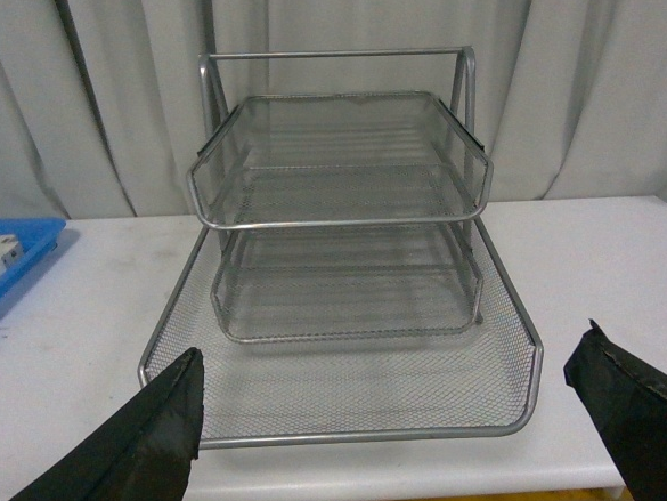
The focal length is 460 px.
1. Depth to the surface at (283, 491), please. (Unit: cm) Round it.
approx. 35 cm
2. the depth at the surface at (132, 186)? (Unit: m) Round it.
approx. 0.70 m
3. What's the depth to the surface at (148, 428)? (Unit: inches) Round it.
approx. 3 in
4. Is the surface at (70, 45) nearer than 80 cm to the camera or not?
yes
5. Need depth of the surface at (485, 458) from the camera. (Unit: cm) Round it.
approx. 37 cm
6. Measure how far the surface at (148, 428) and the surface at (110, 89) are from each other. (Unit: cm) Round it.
approx. 65 cm
